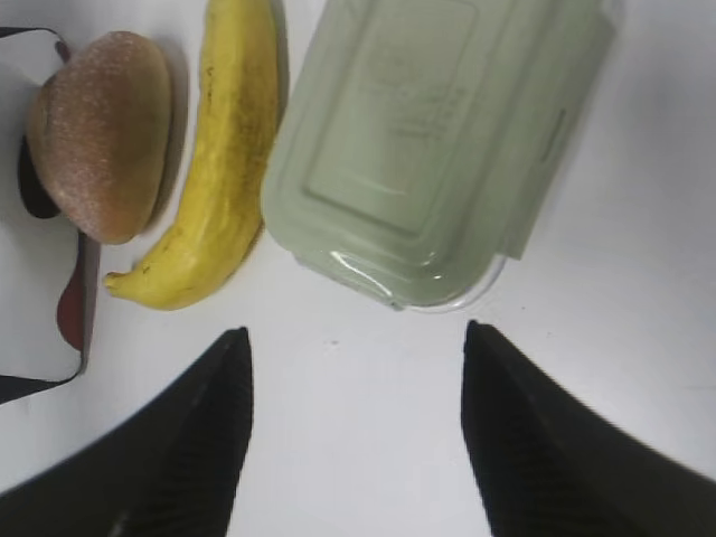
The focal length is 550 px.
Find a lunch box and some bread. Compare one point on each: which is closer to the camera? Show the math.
Lunch box: at (436, 147), depth ≈ 18.7 cm
Bread: at (102, 134), depth ≈ 27.3 cm
Compare the depths: 18.7 < 27.3
Answer: lunch box
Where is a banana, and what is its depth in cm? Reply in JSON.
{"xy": [225, 168], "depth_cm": 25.9}
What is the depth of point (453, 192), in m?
0.183
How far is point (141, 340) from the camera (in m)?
0.324
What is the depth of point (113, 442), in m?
0.076
